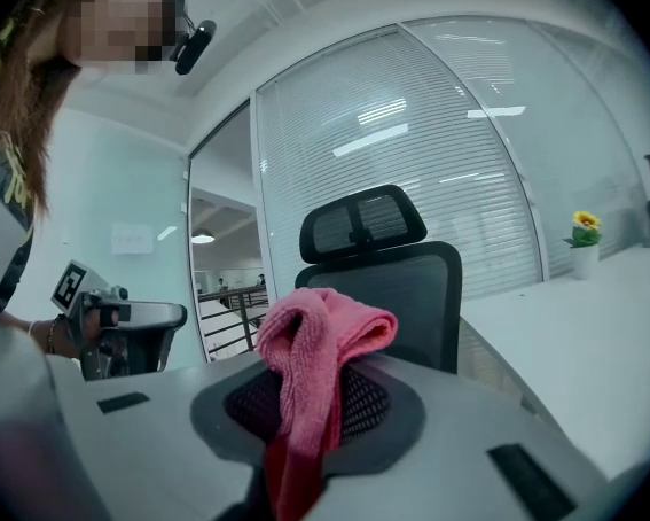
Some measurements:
What is the Euclidean distance between the cloth at [322, 328] and the surface at [358, 264]? Roughly is fine. Answer: about 51 cm
What is the Euclidean distance between the surface at [261, 140] and the surface at [440, 259]? Roughly is fine. Answer: about 107 cm
What is the Euclidean distance between the surface at [307, 247] and the surface at [275, 181]? Roughly is fine. Answer: about 50 cm
What is the Euclidean distance between the surface at [343, 345] and the surface at [338, 239]? Roughly is fine. Answer: about 46 cm
Does the cloth at [322, 328] lie beyond 4 cm of the camera? Return a boolean. Answer: true
